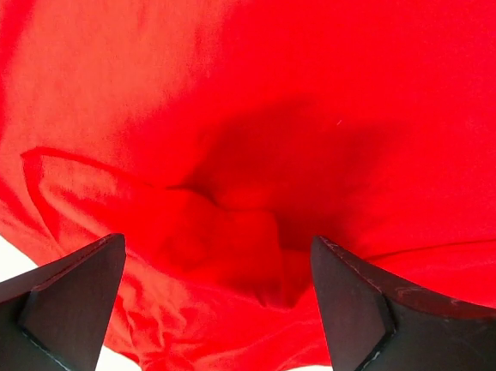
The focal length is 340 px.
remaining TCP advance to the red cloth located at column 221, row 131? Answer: 0.05 m from the fingertips.
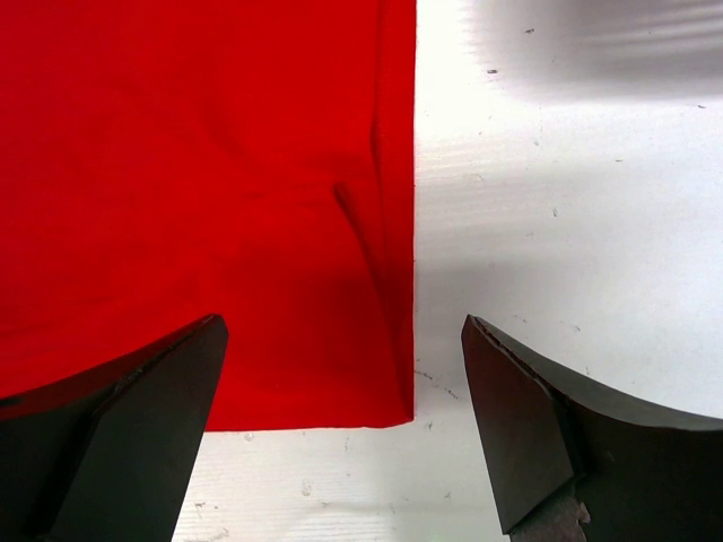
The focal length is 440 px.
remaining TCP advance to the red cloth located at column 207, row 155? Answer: 0.11 m from the fingertips.
